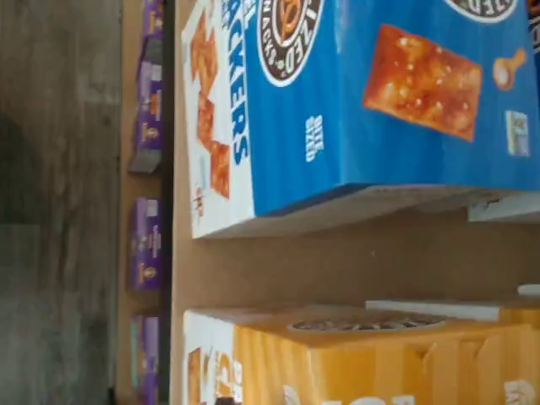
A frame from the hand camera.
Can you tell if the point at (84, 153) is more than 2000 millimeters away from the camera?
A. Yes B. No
B
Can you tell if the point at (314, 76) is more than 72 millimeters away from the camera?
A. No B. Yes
B
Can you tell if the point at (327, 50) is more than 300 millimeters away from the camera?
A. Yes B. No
B
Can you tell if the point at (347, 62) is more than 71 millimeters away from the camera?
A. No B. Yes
B
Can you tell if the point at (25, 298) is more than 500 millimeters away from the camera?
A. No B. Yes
B
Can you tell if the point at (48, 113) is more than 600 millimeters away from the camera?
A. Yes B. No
A
